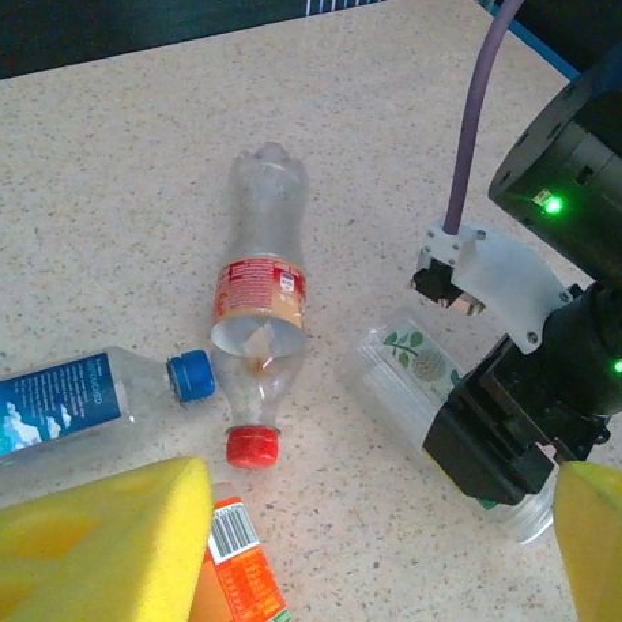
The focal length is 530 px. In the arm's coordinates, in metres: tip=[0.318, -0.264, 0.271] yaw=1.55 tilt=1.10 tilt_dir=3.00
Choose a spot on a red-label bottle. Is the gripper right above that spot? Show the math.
Red-label bottle: at (262, 297)
Spot straight below the gripper: (282, 600)
Offset right in the image ≈ -0.032 m
Offset up in the image ≈ 0.165 m
Image right, in the arm's axes = (cos(yaw), sin(yaw)) = (cos(1.55), sin(1.55)) = (0.021, 1.000)
Image up, in the arm's axes = (-sin(yaw), cos(yaw)) = (-1.000, 0.021)
Move = offset right × image right + offset up × image up = -0.032 × (0.021, 1.000) + 0.165 × (-1.000, 0.021) = (-0.166, -0.029) m
Target = tip + move = (0.318, -0.264) + (-0.166, -0.029) = (0.152, -0.293) m
Length of the move = √((-0.166)² + (-0.029)²) = 0.169 m
Lined up (within 0.02 m)? 0.169 ≥ 0.02, so no
